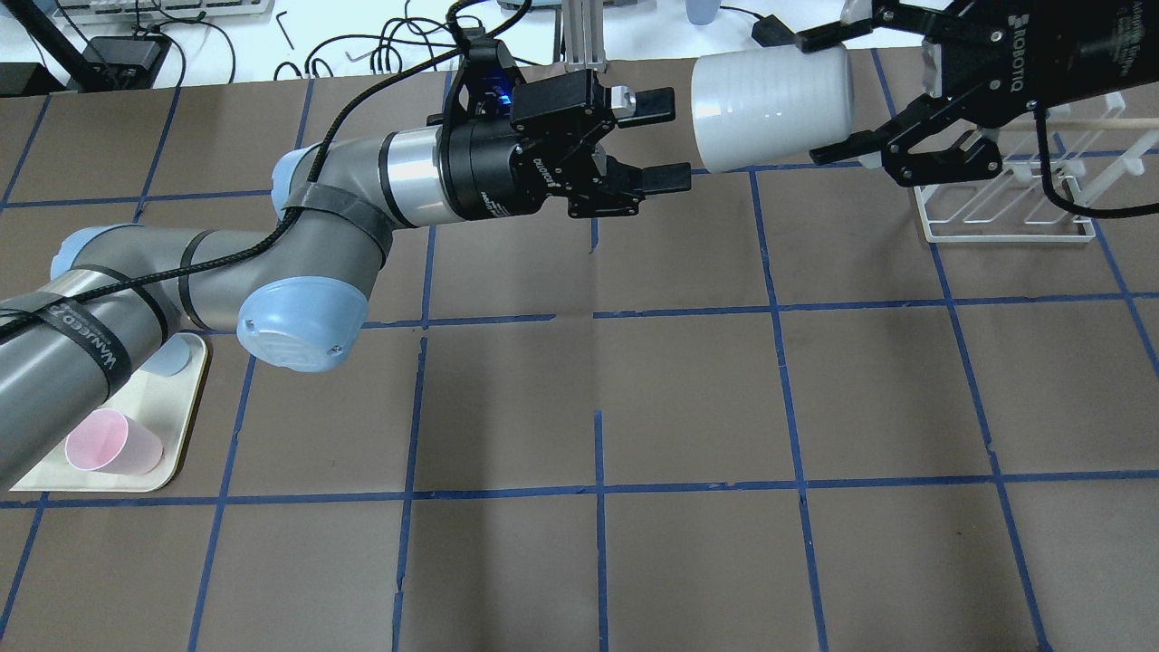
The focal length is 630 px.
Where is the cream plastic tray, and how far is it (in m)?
(139, 445), 0.782 m
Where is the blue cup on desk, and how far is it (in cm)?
(701, 13), 118.9 cm
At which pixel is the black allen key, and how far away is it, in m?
(278, 17), 1.290 m
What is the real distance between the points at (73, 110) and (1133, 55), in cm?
143.2
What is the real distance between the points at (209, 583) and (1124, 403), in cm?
115.6
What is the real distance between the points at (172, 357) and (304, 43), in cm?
71.4
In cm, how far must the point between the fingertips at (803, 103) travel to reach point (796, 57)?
3.0
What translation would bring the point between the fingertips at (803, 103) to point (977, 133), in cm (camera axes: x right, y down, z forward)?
10.3, 1.8, -0.2
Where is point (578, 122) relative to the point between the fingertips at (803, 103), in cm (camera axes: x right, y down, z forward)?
-13.5, -0.4, 4.9
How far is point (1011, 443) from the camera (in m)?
0.781
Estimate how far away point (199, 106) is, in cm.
109.2
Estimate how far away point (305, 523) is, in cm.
78.8
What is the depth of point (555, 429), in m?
0.821
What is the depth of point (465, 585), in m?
0.747
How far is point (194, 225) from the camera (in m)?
0.990
